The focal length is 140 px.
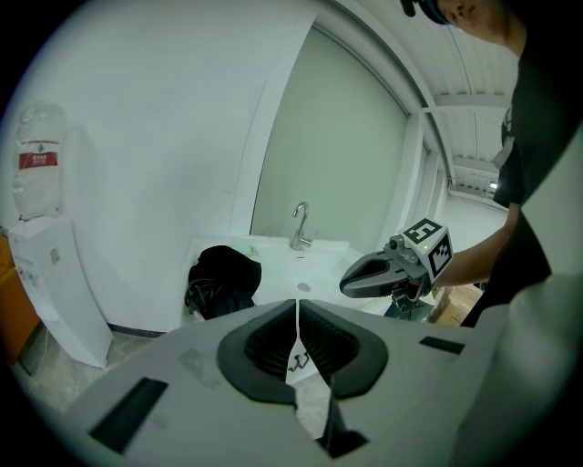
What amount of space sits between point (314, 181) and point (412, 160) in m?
1.39

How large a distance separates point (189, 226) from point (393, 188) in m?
1.90

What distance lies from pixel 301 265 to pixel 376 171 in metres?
1.16

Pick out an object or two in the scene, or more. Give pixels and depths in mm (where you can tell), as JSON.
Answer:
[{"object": "black cord", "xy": [202, 295]}, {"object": "bag", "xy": [224, 277], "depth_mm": 325}]

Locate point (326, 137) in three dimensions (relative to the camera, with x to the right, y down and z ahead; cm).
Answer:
(22.8, -65.0, 81.4)

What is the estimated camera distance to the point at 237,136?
19.13 inches

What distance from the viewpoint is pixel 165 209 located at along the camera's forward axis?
0.45 metres

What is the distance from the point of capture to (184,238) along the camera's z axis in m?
0.52

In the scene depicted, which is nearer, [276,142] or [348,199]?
[276,142]

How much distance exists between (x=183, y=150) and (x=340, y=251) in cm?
102.4

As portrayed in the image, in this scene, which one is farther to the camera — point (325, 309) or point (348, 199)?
point (348, 199)

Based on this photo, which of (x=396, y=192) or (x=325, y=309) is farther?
(x=396, y=192)

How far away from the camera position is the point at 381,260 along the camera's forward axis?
0.731ft

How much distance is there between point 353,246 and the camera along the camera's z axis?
1310mm

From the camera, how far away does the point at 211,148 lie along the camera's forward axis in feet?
1.51

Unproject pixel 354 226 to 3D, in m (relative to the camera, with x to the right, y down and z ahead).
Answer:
(0.577, -0.057, 1.220)

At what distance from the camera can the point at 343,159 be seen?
93.0 cm

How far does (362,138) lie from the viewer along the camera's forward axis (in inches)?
37.35
